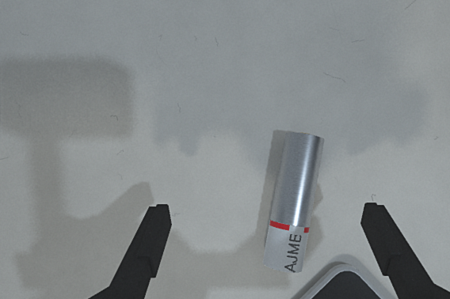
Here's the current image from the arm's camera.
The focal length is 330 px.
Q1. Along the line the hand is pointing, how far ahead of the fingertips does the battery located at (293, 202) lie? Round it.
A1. About 2 cm, forward only.

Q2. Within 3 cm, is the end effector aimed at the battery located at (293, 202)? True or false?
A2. true

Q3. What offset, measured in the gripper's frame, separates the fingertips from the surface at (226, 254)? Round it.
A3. Go 2 cm left, 5 cm down and 2 cm forward.

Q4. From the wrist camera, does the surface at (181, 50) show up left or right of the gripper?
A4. Confirmed: left.

